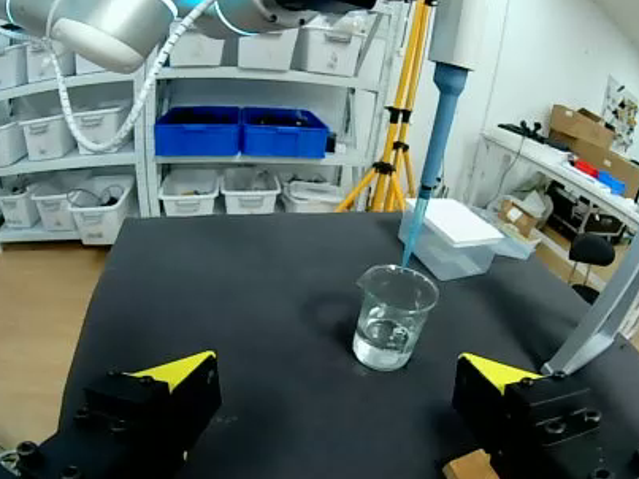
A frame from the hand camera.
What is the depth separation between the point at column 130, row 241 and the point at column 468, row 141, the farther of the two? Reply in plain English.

The range offset of the point at column 468, row 141 beyond the point at column 130, row 241 is 2.09 metres.

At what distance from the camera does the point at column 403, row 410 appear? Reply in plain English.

Relative to the camera, the point at column 403, row 410 sits at a depth of 0.25 metres.

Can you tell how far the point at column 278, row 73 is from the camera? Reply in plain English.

From the lens, the point at column 278, row 73 is about 1.40 metres away.

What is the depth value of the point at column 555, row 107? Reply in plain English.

The camera is separated from the point at column 555, row 107 by 2.41 metres.

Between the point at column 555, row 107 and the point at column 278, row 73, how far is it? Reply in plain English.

Going straight from the point at column 278, row 73 to the point at column 555, row 107 covers 2.67 metres.

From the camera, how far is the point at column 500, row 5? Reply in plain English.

The camera sees the point at column 500, row 5 at a depth of 1.92 metres.

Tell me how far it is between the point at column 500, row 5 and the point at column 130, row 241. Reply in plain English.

A string stretched from the point at column 500, row 5 to the point at column 130, row 241 would measure 2.96 metres.

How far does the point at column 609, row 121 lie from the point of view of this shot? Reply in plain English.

The photo places the point at column 609, row 121 at a depth of 2.80 metres.

